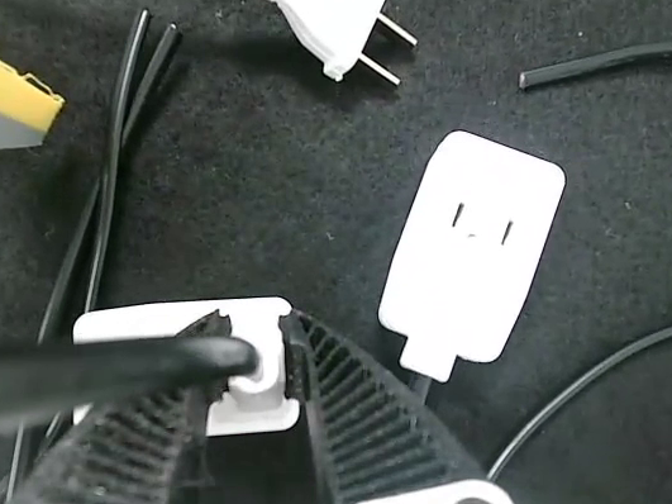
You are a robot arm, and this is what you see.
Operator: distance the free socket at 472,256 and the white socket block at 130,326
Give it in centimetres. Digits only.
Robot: 7.8
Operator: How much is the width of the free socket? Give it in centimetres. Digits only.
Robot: 3.1
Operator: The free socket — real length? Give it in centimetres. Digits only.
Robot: 5.6
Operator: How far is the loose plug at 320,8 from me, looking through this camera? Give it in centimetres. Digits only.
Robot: 14.2
